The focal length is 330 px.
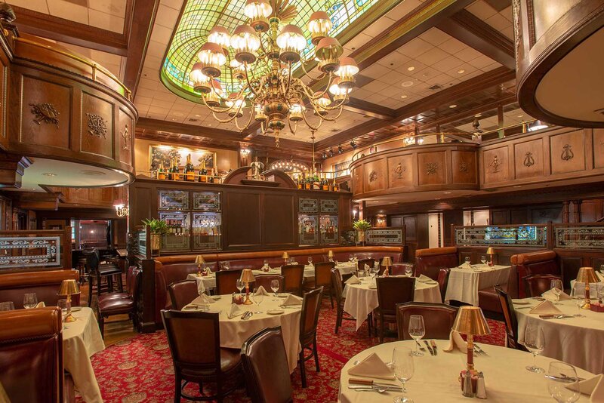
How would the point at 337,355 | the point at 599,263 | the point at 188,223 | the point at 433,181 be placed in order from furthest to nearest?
the point at 433,181
the point at 188,223
the point at 599,263
the point at 337,355

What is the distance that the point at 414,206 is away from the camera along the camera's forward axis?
13.1 metres

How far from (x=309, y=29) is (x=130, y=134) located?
10.0 feet

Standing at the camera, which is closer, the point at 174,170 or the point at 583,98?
the point at 583,98

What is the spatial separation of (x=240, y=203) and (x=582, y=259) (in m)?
7.13

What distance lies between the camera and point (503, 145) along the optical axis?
8469mm

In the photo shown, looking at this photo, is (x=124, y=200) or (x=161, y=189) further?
(x=124, y=200)

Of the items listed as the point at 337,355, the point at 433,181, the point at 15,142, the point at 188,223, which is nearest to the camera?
the point at 15,142

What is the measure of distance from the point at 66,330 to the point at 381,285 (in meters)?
3.29

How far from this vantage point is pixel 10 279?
3953 millimetres

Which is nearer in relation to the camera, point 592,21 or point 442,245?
point 592,21

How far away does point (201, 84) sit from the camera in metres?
5.43

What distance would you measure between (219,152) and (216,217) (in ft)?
25.3

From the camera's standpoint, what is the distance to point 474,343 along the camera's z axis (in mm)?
2184

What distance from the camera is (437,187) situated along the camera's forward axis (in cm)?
899

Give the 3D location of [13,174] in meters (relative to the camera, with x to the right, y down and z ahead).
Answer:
(-2.99, -0.28, 3.45)

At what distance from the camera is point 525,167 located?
8000 millimetres

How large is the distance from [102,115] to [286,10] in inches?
137

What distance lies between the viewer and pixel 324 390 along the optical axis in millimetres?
3303

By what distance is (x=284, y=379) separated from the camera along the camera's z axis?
1.86 meters

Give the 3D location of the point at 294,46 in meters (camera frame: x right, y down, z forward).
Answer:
(-0.10, -2.17, 4.66)

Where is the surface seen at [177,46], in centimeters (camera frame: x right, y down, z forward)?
(-353, -441, 948)

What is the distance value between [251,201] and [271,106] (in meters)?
3.51
